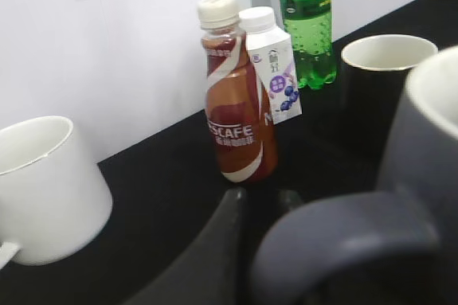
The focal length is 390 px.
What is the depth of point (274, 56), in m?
0.411
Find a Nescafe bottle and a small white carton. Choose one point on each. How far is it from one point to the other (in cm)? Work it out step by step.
Nescafe bottle: pixel (236, 95), depth ≈ 31.9 cm
Small white carton: pixel (272, 68), depth ≈ 41.3 cm
Difference across the image ≈ 4.7 cm
Depth difference = 41.3 − 31.9 = 9.4 cm
Straight-line distance = √(difference across the image² + depth difference²) = √(4.7² + 9.4²) = 10.5 cm
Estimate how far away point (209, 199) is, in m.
0.340
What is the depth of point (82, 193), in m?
0.313
